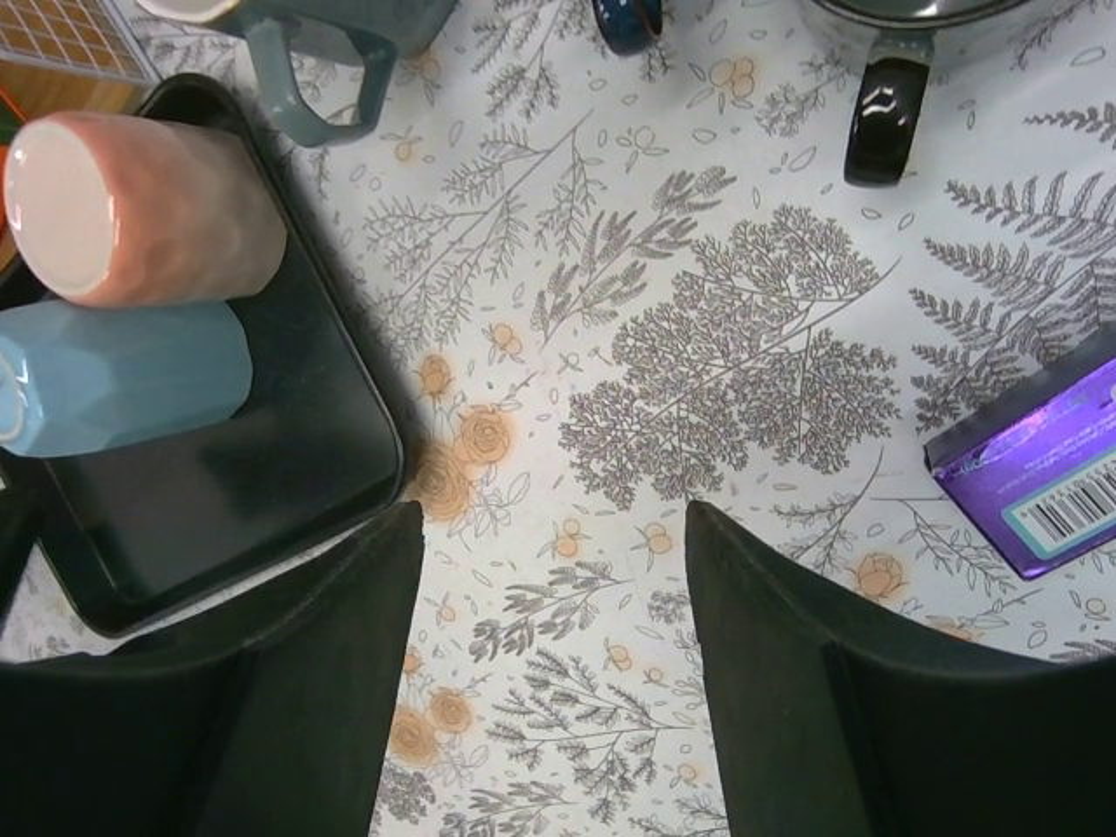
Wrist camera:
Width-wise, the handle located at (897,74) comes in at 1.5 centimetres.
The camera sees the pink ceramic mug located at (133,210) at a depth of 28.2 centimetres.
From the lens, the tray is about 46.3 centimetres away.
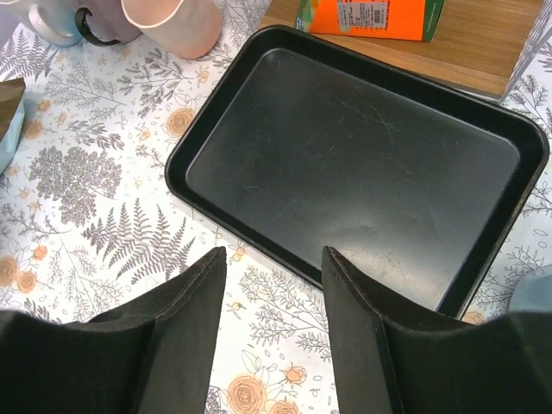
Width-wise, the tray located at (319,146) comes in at 24.1 centimetres.
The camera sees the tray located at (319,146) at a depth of 38.1 centimetres.
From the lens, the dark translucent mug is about 43.8 centimetres away.
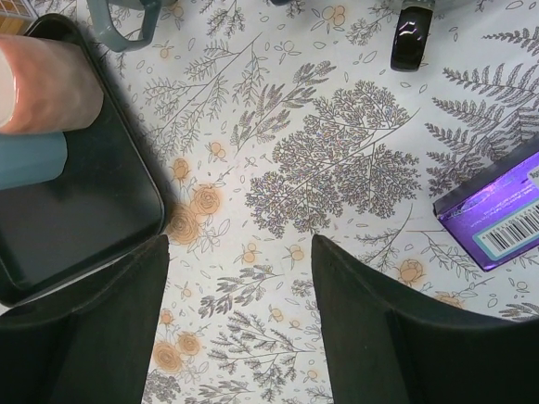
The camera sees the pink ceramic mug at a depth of 29.1 centimetres.
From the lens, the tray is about 46.6 centimetres away.
